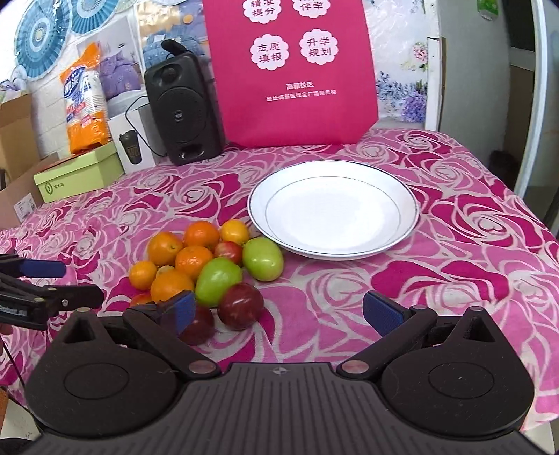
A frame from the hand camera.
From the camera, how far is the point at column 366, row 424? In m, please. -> Approximately 0.037 m
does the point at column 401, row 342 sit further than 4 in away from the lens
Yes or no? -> No
